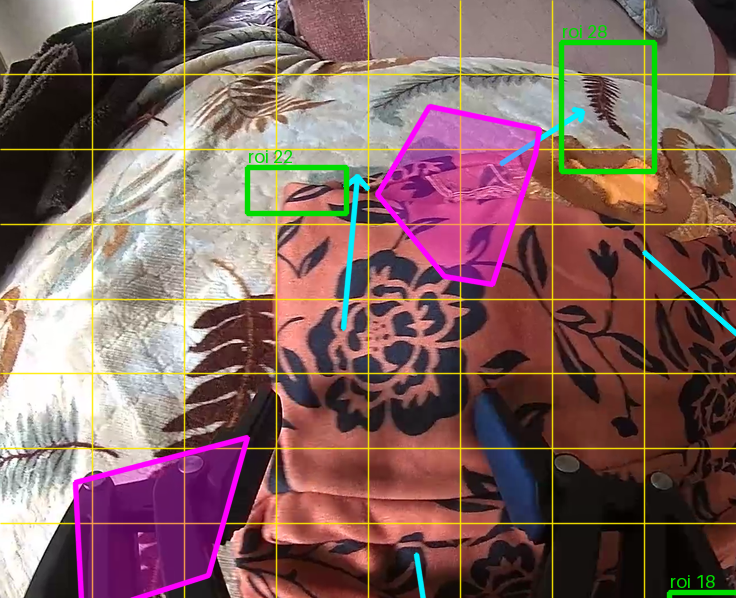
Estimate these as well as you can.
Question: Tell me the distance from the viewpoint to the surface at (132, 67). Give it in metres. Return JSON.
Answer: {"result_m": 0.310}

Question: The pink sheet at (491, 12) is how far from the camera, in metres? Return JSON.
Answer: {"result_m": 0.325}

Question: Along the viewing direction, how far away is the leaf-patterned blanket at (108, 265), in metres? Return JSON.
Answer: {"result_m": 0.190}

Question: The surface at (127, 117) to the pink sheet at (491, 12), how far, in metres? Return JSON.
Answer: {"result_m": 0.477}

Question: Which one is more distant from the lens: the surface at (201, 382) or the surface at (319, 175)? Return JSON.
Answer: {"result": "surface at (319, 175)"}

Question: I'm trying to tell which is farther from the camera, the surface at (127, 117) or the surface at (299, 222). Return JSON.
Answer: {"result": "surface at (127, 117)"}

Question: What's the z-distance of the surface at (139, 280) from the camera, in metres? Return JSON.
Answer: {"result_m": 0.182}

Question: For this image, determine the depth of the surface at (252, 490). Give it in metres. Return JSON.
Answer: {"result_m": 0.080}

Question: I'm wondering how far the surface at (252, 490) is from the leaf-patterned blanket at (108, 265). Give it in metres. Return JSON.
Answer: {"result_m": 0.197}

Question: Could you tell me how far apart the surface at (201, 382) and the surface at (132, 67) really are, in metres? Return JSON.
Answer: {"result_m": 0.443}

